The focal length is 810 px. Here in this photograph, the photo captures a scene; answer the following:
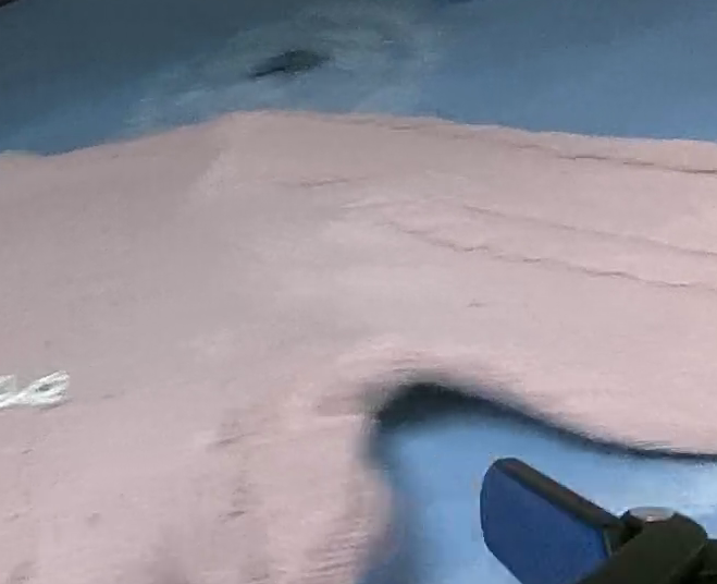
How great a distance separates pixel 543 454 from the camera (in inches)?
8.15

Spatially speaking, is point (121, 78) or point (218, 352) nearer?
point (218, 352)

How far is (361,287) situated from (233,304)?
44 mm

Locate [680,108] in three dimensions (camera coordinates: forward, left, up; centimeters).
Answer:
(31.8, -13.8, 7.5)

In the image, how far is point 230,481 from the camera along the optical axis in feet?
0.69

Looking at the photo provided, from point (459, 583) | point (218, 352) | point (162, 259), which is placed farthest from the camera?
point (162, 259)

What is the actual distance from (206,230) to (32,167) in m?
0.13

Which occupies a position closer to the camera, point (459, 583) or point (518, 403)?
point (459, 583)

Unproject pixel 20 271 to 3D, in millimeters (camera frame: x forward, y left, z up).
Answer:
(320, 142, 8)

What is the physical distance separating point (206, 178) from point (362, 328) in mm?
119

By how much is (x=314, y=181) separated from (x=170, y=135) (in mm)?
98

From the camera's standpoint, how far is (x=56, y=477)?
0.745ft

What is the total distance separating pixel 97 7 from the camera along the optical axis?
0.66 m

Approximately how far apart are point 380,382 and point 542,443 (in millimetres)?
47

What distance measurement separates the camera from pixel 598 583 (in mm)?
79

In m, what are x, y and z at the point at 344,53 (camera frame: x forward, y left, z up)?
(0.431, 0.006, 0.129)

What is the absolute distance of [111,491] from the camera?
218 mm

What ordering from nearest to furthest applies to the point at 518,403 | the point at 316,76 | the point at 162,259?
the point at 518,403 < the point at 162,259 < the point at 316,76

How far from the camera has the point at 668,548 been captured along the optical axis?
3.37 inches

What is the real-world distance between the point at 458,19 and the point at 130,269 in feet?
0.81

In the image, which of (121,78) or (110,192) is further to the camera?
(121,78)

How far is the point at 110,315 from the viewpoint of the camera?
0.28 meters

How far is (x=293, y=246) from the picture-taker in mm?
289
